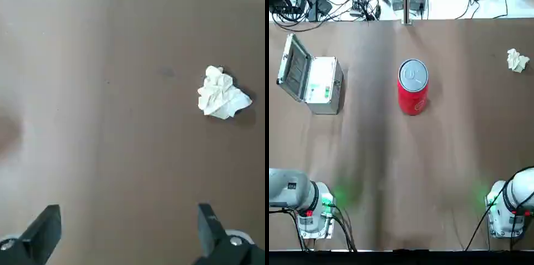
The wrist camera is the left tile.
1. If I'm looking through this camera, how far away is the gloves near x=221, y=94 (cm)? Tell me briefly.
The gloves near x=221, y=94 is at a depth of 60.8 centimeters.
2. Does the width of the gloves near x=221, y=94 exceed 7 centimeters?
yes
